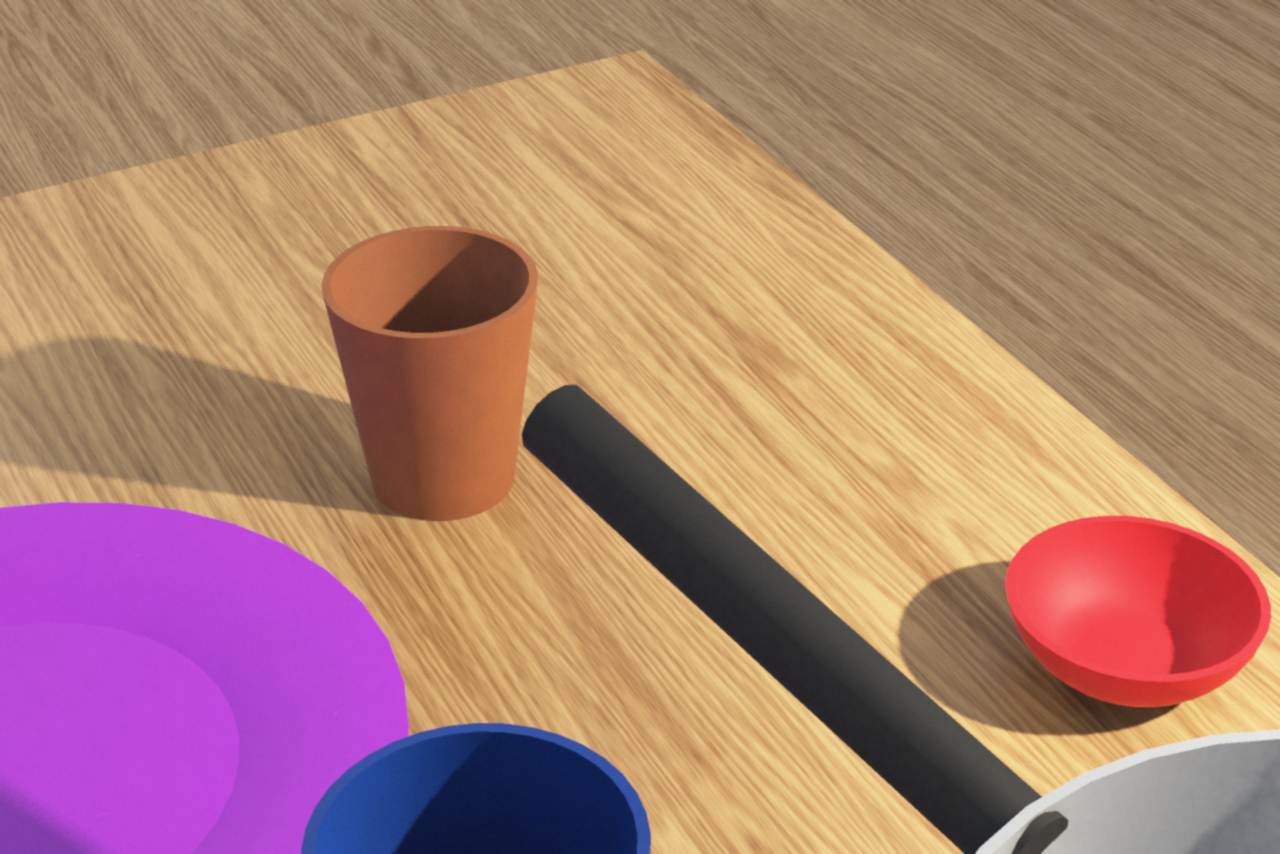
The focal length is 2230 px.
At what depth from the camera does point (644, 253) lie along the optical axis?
0.922 meters

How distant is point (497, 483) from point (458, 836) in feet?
0.824

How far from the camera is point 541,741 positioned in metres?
0.521

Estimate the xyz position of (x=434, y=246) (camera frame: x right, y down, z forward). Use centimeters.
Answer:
(-7.2, -6.3, 77.7)

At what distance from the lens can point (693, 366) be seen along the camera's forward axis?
85.3 cm

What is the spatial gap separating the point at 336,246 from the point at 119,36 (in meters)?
1.833

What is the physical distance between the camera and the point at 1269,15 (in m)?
2.689

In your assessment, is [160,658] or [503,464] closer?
[160,658]

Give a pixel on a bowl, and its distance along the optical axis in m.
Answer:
[1136,609], 0.726 m

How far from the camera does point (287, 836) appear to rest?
635mm

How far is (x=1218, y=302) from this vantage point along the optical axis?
2153mm

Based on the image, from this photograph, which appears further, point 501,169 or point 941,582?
point 501,169

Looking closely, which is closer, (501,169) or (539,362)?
(539,362)

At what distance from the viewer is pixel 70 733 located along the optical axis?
680 mm

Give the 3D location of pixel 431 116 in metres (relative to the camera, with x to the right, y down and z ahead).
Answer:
(-0.096, -0.143, 1.024)

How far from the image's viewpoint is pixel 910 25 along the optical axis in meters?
2.668

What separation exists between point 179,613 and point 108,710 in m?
0.045

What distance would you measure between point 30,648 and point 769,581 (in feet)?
0.942
